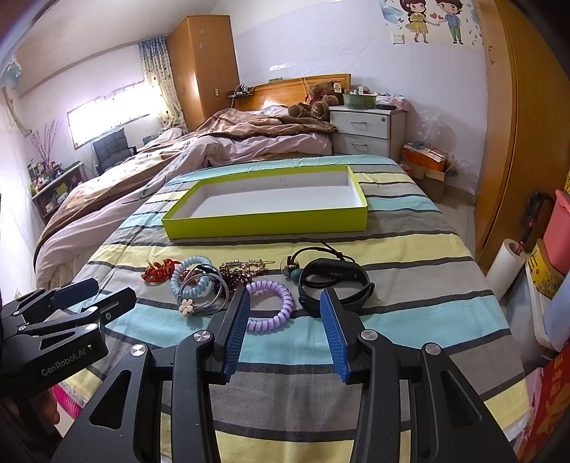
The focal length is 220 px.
Less than 10 centimeters between the lens and the green tray @ 264,223?
A: Yes B: No
Answer: B
Please tell me the depth of the purple coil @ 273,306 as seen from the camera.
A: 19 centimeters B: 36 centimeters
Answer: A
what depth is the spot at pixel 318,248 at
A: 23 centimeters B: 16 centimeters
Answer: A
In the actual world, the spot at pixel 210,297 is how far from the purple coil @ 273,306?
A: 7 centimeters B: 4 centimeters
Answer: A
Is the spot at pixel 210,297 more in the foreground than the spot at pixel 212,182?
A: No B: Yes
Answer: B
Who's farther from the camera here, the spot at pixel 229,246 or the spot at pixel 387,281?
A: the spot at pixel 229,246 B: the spot at pixel 387,281
Answer: A
what depth is the spot at pixel 218,124 at
A: 187 centimeters B: 73 centimeters C: 117 centimeters
Answer: A
